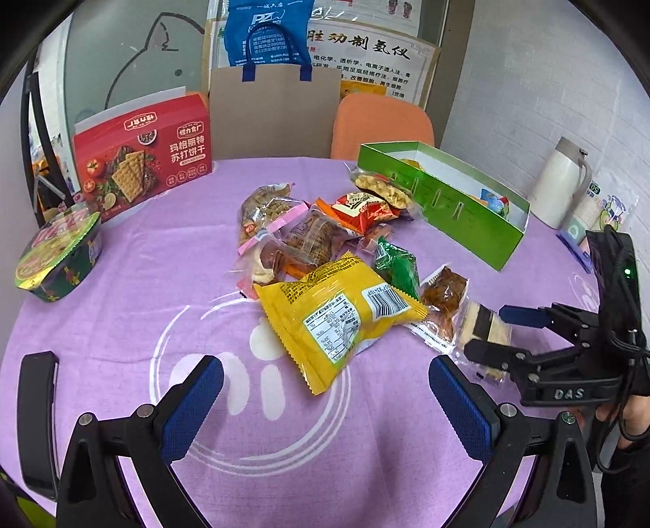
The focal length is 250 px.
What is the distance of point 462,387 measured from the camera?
0.078m

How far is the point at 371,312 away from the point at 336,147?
637 mm

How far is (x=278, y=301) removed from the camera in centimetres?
16.0

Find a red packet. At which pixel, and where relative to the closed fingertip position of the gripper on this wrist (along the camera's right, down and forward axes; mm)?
(362,207), offset (37, -113, 113)

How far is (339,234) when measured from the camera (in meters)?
0.224

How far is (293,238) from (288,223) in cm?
2.2

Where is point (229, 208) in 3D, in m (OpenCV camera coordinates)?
(-0.125, -0.098, 0.297)

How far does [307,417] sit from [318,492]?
0.052m

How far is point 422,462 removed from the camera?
12.8 centimetres

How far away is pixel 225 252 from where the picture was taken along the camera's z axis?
241 mm

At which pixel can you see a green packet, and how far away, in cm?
(395, 265), 20.4 cm

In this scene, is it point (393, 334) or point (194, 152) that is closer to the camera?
point (393, 334)

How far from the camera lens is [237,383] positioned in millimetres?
155

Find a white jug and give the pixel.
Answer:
(562,182)

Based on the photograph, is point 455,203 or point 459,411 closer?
point 459,411

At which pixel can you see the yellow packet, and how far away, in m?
[337,316], 0.153 m

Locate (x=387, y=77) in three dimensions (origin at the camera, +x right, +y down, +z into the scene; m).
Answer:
(0.256, -0.861, 0.755)

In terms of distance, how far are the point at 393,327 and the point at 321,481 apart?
133mm

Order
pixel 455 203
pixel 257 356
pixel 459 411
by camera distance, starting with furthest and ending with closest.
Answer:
1. pixel 455 203
2. pixel 257 356
3. pixel 459 411

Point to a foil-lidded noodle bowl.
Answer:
(57, 254)

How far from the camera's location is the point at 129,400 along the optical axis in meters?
0.126

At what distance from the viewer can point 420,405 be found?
158mm

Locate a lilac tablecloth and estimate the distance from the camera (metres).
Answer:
(121,292), 0.187 metres
